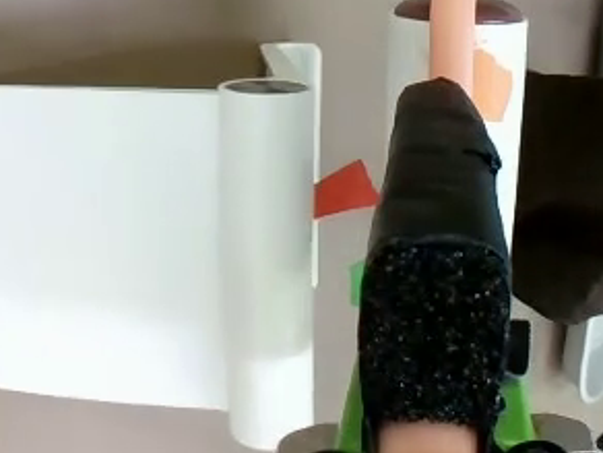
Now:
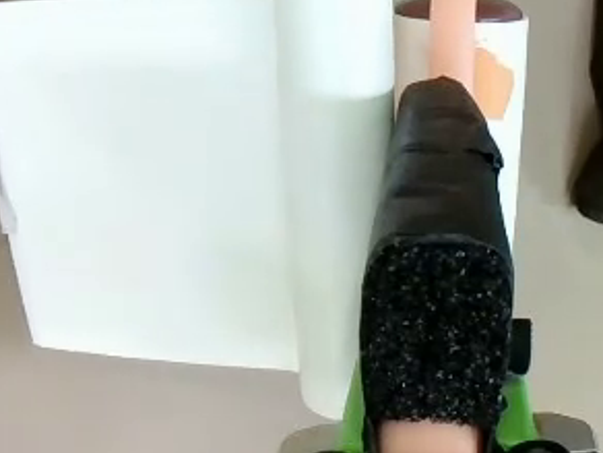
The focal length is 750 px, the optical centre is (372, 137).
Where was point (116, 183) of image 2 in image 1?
[74, 247]
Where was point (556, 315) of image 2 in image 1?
hidden
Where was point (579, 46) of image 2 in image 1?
hidden
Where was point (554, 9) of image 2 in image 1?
hidden
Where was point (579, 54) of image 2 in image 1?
hidden
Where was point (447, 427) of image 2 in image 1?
moved
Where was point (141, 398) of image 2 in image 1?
[77, 435]
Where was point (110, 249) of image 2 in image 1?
[65, 303]
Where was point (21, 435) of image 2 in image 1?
out of view
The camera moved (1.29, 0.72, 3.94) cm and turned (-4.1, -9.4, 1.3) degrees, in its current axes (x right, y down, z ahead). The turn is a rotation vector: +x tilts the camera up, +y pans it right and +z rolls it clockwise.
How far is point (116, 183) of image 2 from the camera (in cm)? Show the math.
Match in image 1: (74, 247)
Lens distortion: too large to triangulate
Depth ≈ 18.4 cm
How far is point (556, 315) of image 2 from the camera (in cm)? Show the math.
Match in image 1: hidden, so can't triangulate
Depth ≈ 40.0 cm
